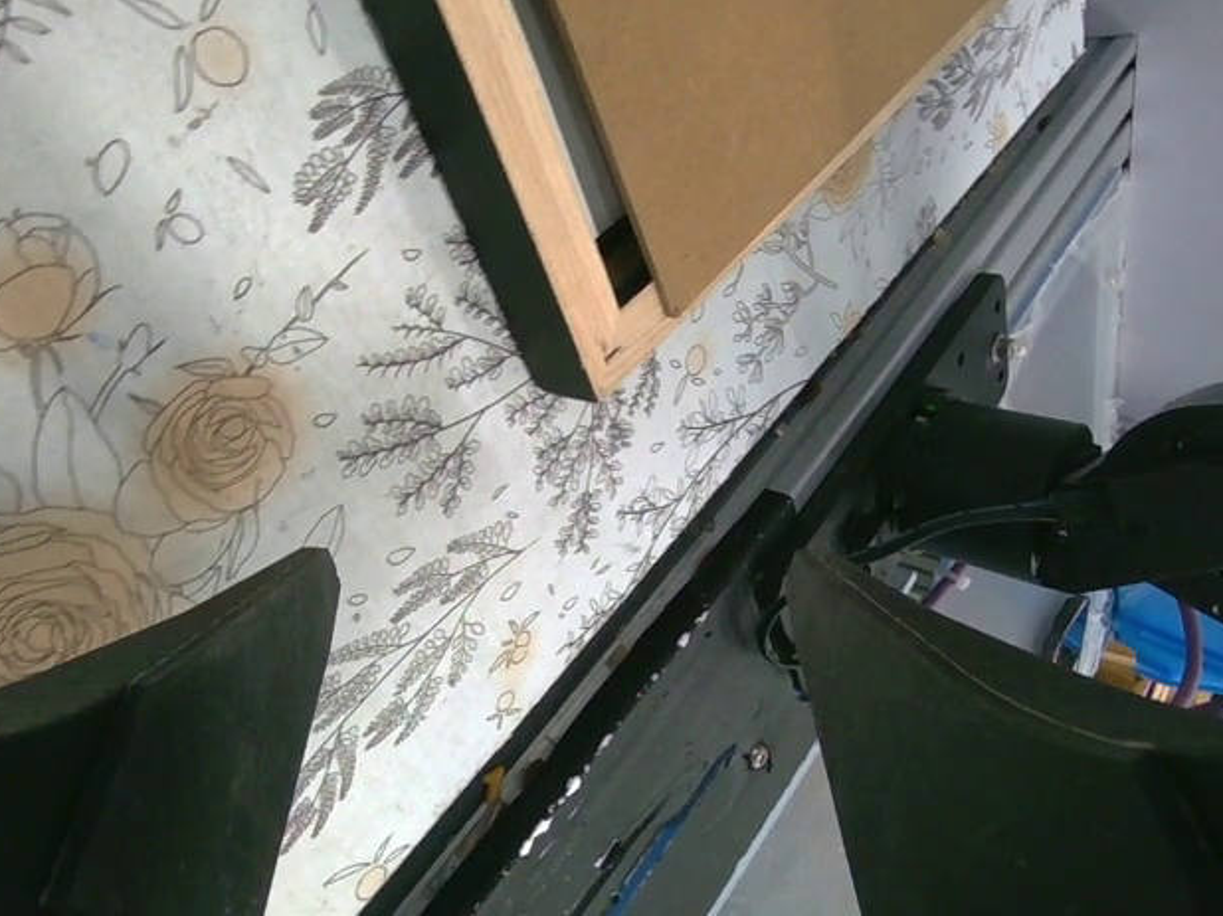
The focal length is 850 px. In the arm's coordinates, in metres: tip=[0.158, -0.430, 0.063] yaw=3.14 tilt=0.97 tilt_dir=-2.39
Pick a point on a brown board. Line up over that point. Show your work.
Brown board: at (751, 66)
Spot straight below the gripper: (399, 494)
Offset right in the picture: about 0.086 m
Offset up in the picture: about 0.091 m
Picture right, in the arm's axes = (cos(yaw), sin(yaw)) = (cos(3.14), sin(3.14)) = (-1.000, 0.002)
Picture up, in the arm's axes = (-sin(yaw), cos(yaw)) = (-0.002, -1.000)
Move = offset right * picture right + offset up * picture up = 0.086 * (-1.000, 0.002) + 0.091 * (-0.002, -1.000) = (-0.086, -0.091) m
Target = tip + move = (0.158, -0.430) + (-0.086, -0.091) = (0.072, -0.521) m
Length of the move = sqrt((-0.086)^2 + (-0.091)^2) = 0.125 m
Lined up to begin with (within 0.02 m)? 0.125 >= 0.02, so no
